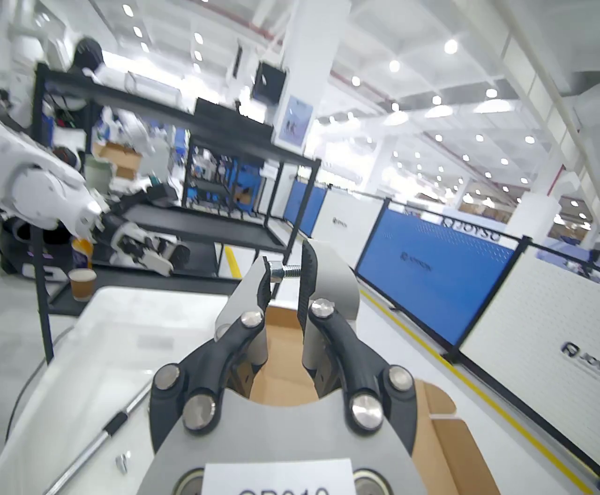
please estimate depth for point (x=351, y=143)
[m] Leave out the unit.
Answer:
5.36
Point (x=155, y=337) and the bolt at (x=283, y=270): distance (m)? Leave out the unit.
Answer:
0.47
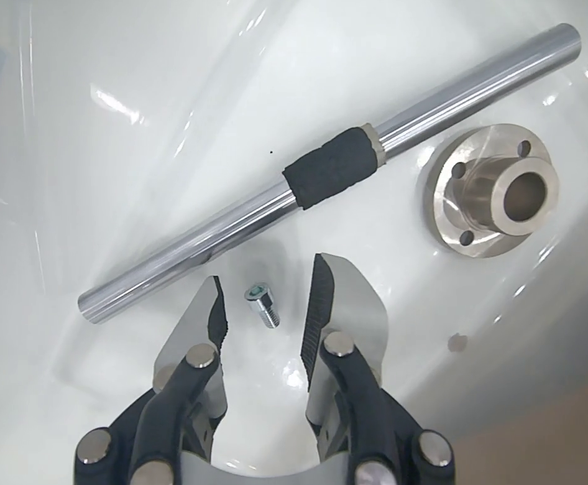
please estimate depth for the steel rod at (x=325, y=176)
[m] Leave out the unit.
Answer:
0.12
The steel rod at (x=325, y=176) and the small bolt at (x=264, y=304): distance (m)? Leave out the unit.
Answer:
0.07
